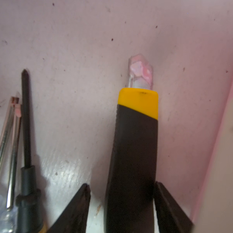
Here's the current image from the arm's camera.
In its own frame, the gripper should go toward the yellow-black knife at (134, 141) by 1.1 centimetres right and 3.3 centimetres up.
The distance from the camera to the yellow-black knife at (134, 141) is 8.9 centimetres.
